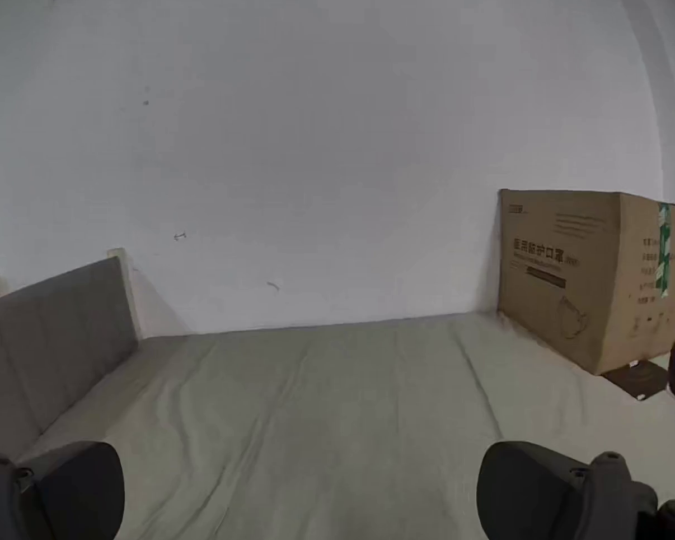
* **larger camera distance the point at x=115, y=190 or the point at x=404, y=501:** the point at x=115, y=190
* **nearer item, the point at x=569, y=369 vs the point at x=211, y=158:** the point at x=569, y=369
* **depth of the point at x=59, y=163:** 950 mm
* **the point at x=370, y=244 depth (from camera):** 1162 mm
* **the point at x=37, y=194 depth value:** 954 mm
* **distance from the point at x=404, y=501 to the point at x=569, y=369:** 648 mm
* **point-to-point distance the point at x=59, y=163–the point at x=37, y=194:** 187 mm
